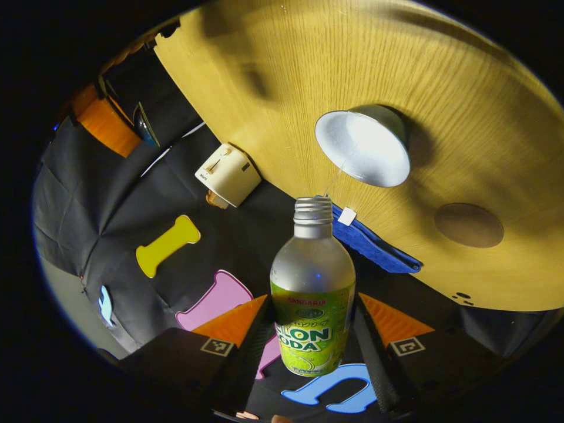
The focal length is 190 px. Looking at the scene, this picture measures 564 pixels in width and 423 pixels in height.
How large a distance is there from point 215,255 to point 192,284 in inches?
5.35

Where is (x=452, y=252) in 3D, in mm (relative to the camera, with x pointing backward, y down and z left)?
(-197, 74, -264)

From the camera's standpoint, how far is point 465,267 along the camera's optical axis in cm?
19.1

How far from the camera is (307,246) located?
0.116 metres

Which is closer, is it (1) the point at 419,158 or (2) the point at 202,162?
(1) the point at 419,158

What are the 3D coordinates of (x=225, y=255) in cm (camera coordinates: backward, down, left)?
(-53.6, 14.6, 17.2)

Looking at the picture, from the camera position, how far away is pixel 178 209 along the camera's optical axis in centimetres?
61.6

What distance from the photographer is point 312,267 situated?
10.7cm

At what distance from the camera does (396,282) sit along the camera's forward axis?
0.414 meters

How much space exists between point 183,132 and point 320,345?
706mm

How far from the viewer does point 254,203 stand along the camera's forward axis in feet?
1.984

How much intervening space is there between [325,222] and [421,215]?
17.4 cm

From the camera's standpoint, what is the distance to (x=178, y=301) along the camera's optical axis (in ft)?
1.601

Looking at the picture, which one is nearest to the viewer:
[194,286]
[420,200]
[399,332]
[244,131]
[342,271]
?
[399,332]

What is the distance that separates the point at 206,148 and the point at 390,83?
62.8cm

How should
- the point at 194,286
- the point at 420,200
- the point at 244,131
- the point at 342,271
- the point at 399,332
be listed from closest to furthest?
the point at 399,332, the point at 342,271, the point at 420,200, the point at 244,131, the point at 194,286

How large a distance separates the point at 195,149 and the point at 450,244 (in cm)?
73.7

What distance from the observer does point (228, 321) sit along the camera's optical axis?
3.85 inches

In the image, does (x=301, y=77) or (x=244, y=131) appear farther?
(x=244, y=131)

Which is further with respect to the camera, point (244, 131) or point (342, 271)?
point (244, 131)

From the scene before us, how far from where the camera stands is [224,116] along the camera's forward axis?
364 mm

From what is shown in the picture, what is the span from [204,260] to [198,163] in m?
0.367

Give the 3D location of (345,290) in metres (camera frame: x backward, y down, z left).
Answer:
(-0.105, 0.057, -0.038)
